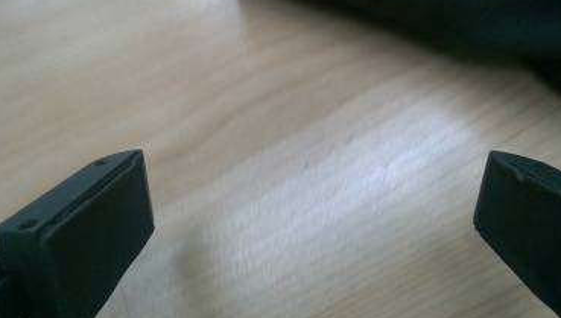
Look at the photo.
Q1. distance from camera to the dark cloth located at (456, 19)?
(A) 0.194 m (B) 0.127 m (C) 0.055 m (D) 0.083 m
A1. (B)

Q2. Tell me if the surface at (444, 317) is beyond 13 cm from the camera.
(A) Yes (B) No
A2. (B)

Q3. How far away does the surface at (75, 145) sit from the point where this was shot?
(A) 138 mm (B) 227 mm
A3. (A)

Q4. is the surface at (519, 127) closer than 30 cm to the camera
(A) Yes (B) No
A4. (A)

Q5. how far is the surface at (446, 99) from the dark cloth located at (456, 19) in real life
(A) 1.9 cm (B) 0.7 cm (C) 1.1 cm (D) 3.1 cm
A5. (D)

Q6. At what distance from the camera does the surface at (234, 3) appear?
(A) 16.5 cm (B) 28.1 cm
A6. (A)

